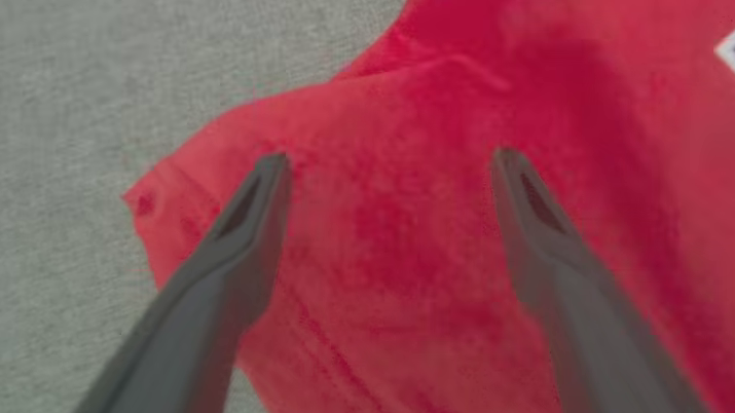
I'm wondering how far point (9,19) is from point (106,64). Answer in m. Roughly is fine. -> 0.04 meters
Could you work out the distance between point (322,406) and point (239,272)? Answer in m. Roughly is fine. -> 0.07 meters
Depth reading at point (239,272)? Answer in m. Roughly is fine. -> 0.08 meters
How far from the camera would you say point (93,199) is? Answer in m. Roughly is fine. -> 0.16 meters
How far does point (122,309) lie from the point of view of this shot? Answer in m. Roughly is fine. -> 0.16 meters
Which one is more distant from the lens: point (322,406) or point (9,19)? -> Point (9,19)
